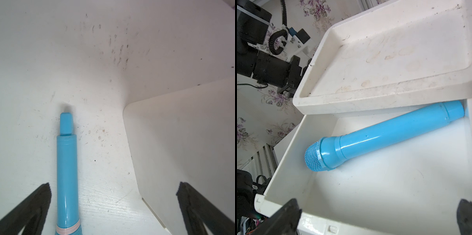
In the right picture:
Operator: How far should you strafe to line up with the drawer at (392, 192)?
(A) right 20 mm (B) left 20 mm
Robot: A
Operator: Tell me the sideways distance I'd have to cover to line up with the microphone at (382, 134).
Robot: right 9 mm
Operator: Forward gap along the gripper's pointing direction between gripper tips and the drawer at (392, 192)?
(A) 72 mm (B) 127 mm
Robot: A
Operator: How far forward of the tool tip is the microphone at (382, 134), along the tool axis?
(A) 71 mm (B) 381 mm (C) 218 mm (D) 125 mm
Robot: D
